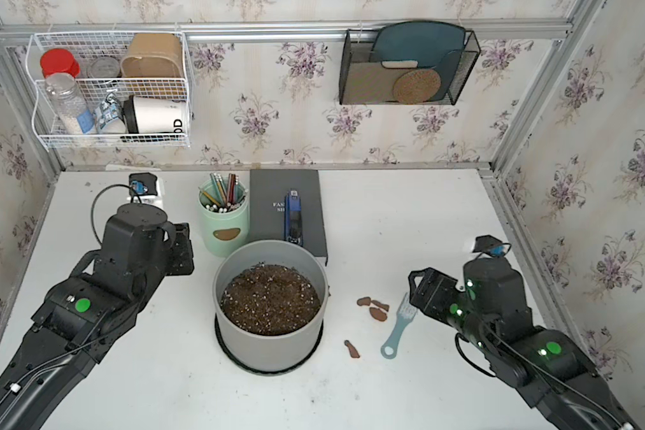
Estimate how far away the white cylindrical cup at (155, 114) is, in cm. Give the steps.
Actual size ≈ 13.7 cm
Opposite edges: (120, 114), (190, 114)
Apparent size = 190 - 120 = 70 px
Focal length ≈ 470 px
Distance = focal length × actual size / apparent size = 470 × 13.7 / 70 = 92.0 cm
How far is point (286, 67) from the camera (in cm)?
106.6
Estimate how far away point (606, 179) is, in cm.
92.2
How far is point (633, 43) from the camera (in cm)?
84.2
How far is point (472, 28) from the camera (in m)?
0.952
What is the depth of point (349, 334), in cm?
93.2
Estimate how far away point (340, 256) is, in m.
1.046
